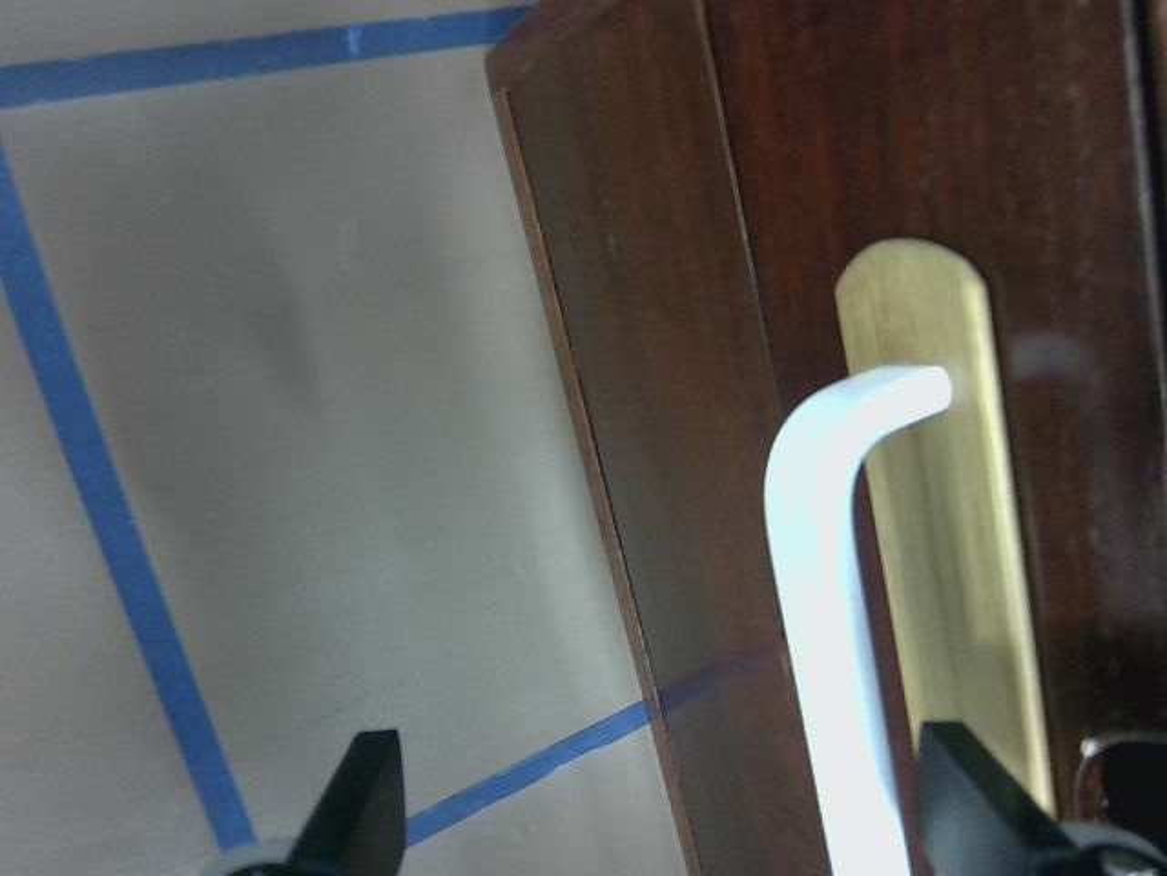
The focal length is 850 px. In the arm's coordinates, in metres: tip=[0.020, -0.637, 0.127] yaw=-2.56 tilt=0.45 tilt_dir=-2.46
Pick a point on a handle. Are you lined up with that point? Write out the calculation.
Handle: at (821, 604)
Spot straight below the gripper: (458, 594)
Gap right in the image: about 0.011 m
Gap up in the image: about 0.033 m
Image right, in the arm's axes = (cos(yaw), sin(yaw)) = (cos(-2.56), sin(-2.56)) = (-0.836, -0.549)
Image up, in the arm's axes = (-sin(yaw), cos(yaw)) = (0.549, -0.836)
Move = gap right * image right + gap up * image up = 0.011 * (-0.836, -0.549) + 0.033 * (0.549, -0.836) = (0.009, -0.034) m
Goal = tip + move = (0.020, -0.637) + (0.009, -0.034) = (0.029, -0.671) m
Length of the move = sqrt(0.009^2 + (-0.034)^2) = 0.035 m
Lined up (within 0.02 m)? 0.035 >= 0.02, so no
